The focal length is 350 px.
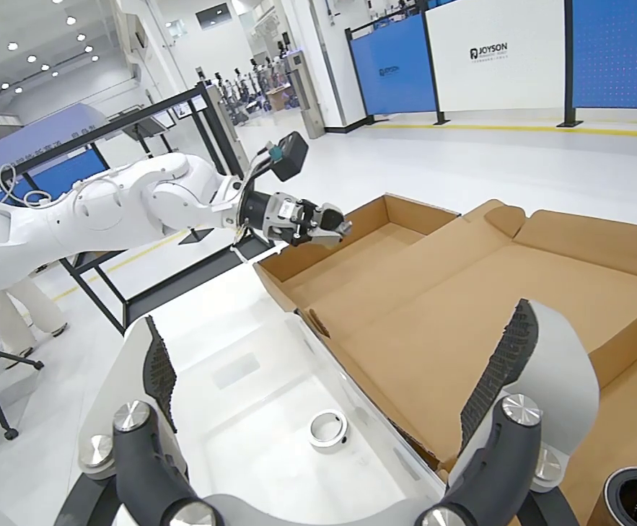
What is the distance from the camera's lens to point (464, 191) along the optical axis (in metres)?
2.360

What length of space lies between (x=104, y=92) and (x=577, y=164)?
6.221 m

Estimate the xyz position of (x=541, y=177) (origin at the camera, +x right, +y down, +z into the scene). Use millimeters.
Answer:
(1384, -537, 2166)

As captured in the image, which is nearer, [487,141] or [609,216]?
[609,216]

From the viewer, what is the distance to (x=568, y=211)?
1786 millimetres

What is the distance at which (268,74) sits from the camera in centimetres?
548.2

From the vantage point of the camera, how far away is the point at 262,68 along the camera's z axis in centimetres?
555.3

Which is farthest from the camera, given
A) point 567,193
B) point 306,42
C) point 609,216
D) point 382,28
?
point 306,42

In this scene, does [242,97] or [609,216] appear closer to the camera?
[609,216]

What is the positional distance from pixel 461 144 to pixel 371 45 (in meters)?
2.013

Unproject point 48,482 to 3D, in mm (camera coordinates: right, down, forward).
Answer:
(-1169, 938, 1410)

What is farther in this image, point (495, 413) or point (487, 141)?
point (487, 141)

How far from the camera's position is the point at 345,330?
18.00 inches

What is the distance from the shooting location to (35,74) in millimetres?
5348

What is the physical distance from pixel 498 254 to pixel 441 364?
22.2cm

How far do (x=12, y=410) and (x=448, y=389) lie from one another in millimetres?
2663

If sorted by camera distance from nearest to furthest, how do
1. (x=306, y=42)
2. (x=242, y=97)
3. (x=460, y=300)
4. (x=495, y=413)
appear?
(x=495, y=413) < (x=460, y=300) < (x=306, y=42) < (x=242, y=97)

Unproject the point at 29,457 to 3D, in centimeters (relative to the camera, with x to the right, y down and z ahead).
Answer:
(-140.0, 93.1, 159.4)

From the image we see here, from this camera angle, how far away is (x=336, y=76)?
181.78 inches

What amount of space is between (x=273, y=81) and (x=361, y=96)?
1498 mm

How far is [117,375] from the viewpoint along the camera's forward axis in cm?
9.3

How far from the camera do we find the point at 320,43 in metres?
4.415

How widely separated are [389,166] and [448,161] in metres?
0.544
